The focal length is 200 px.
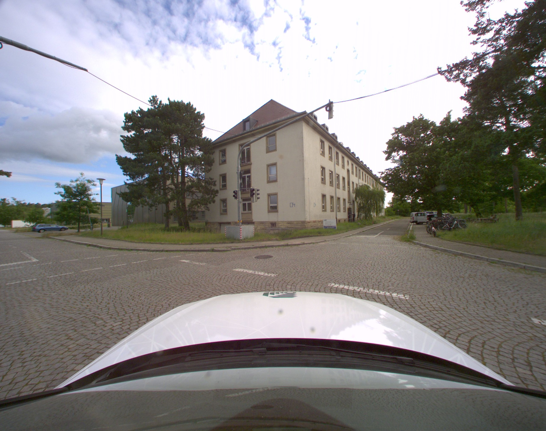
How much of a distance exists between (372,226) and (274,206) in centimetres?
1380

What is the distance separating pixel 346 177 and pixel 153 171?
1103 inches

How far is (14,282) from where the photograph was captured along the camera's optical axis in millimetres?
5254

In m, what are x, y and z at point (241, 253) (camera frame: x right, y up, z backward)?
(-1.63, -1.78, -9.46)

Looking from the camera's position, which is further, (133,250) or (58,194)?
(58,194)

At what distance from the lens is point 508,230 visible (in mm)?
10682

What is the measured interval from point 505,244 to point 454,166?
366cm

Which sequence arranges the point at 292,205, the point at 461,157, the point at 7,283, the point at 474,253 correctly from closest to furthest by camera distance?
the point at 7,283
the point at 474,253
the point at 461,157
the point at 292,205

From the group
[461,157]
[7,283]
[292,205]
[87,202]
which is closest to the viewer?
[7,283]

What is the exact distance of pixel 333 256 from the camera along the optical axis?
7715 mm

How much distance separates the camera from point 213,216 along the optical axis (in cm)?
2982

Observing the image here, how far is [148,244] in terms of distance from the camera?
42.7ft

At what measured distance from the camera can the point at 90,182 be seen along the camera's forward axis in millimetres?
26295

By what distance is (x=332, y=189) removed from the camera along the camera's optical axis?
93.3ft

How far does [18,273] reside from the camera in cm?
633

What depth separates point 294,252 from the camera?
29.4 feet

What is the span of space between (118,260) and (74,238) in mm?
16418

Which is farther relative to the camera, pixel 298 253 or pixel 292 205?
pixel 292 205

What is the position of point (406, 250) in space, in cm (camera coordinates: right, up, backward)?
(544, -152, -859)

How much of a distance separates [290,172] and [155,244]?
14.7 meters

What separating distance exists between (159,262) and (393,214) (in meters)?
80.6

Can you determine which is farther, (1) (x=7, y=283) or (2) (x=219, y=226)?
(2) (x=219, y=226)

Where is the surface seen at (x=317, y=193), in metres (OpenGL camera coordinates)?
(4.73, 2.43, -24.05)
